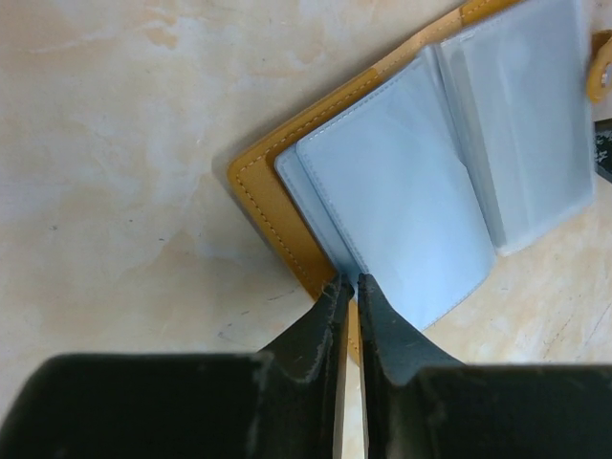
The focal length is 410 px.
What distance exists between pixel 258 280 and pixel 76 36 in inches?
3.25

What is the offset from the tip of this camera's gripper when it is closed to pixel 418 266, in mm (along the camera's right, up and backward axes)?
(25, 6, -3)

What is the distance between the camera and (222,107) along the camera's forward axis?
4.76 inches

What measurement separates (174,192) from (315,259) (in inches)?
1.94

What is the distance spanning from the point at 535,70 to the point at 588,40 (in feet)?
0.179

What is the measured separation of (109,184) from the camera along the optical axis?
0.115 m

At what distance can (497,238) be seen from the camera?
166 mm

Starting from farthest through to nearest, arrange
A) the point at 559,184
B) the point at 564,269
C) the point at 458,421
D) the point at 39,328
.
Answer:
1. the point at 564,269
2. the point at 559,184
3. the point at 39,328
4. the point at 458,421

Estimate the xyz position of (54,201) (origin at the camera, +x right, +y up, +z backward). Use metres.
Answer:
(-0.063, 0.007, -0.111)

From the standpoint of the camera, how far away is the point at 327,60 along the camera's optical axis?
0.130 m

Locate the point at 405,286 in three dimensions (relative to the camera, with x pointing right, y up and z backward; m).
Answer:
(0.038, -0.021, -0.152)

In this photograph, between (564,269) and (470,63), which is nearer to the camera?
(470,63)

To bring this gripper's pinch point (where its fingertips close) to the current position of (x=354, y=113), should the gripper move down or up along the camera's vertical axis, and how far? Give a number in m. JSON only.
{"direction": "up", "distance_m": 0.055}

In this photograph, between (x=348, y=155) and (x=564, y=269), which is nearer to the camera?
(x=348, y=155)

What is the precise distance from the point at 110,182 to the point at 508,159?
5.37 inches

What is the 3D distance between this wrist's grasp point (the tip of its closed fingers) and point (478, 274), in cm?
5.8

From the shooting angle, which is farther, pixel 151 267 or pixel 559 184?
pixel 559 184

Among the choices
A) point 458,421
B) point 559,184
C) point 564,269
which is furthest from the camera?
point 564,269

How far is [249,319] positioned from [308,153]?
60 millimetres

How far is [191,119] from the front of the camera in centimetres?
11.9

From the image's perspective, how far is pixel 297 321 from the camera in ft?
0.327

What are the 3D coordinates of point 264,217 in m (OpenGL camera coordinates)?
(-0.013, 0.004, -0.132)

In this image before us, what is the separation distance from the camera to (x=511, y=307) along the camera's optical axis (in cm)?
20.5

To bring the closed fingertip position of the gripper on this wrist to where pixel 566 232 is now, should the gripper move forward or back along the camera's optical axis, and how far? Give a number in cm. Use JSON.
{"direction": "forward", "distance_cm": 6.1}

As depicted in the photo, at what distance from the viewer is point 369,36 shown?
0.133 meters

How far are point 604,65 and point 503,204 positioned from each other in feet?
0.254

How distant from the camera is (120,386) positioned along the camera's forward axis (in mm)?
34
